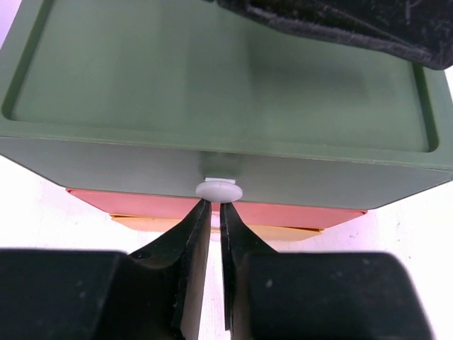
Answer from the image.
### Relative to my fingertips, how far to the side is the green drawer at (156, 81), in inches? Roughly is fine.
left by 1 inch

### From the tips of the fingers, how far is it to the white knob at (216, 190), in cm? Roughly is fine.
approximately 2 centimeters

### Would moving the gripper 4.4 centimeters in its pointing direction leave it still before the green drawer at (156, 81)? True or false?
false

